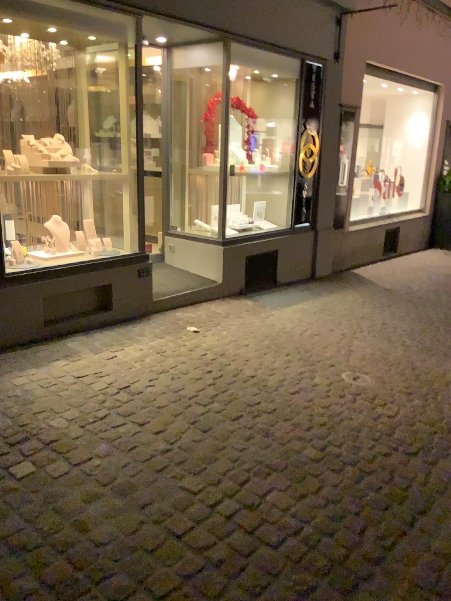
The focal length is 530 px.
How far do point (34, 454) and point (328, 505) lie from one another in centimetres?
130

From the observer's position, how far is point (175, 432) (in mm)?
2712

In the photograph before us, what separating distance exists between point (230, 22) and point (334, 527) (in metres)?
4.27

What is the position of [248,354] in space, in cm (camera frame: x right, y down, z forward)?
(17, 39, 387)

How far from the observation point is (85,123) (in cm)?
441

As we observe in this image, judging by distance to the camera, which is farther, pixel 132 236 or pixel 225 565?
pixel 132 236

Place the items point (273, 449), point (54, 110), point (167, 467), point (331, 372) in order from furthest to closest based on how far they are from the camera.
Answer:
1. point (54, 110)
2. point (331, 372)
3. point (273, 449)
4. point (167, 467)

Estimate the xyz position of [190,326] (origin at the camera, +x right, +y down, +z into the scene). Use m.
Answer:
(-0.28, 0.21, 4.32)

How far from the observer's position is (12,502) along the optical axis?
207cm

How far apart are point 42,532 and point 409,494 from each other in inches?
60.9

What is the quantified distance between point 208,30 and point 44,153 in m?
1.81

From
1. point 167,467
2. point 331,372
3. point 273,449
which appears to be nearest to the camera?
point 167,467

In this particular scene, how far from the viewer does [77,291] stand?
406 cm

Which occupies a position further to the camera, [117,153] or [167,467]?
[117,153]

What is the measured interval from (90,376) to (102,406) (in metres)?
0.41

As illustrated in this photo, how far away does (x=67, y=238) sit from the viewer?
4.30 metres

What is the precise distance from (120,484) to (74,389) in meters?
0.96

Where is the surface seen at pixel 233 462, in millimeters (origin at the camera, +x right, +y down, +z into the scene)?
(37, 753, 2491)

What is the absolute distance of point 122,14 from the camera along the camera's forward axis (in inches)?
152

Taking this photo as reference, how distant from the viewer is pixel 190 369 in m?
3.53

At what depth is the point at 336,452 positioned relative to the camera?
2.67 m

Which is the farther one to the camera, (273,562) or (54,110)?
(54,110)

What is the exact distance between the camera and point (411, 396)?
11.3ft
